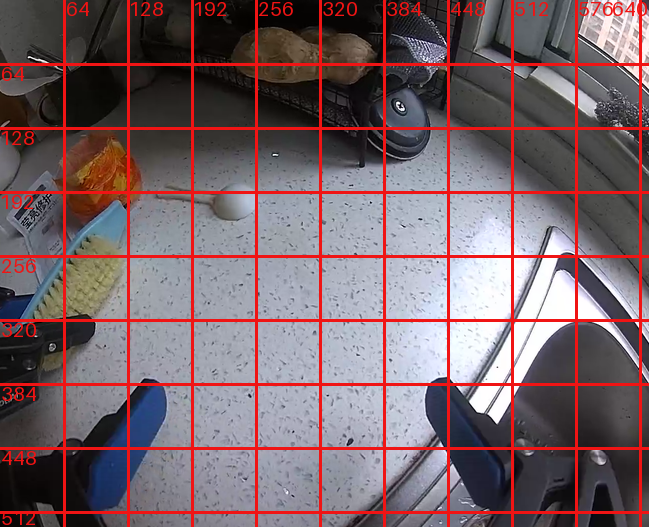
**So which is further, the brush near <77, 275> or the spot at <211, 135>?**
The spot at <211, 135>

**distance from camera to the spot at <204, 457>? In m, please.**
0.124 m

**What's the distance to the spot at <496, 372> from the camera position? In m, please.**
0.148 m

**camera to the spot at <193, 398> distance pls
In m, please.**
0.140 m

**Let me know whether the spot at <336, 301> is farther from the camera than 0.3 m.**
No

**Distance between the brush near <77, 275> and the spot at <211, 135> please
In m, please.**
0.173 m

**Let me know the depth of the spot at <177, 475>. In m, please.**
0.117 m

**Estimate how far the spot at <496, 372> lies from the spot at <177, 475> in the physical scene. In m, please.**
0.182 m

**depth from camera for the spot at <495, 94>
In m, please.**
0.237 m

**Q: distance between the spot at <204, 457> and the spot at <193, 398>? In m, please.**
0.032 m

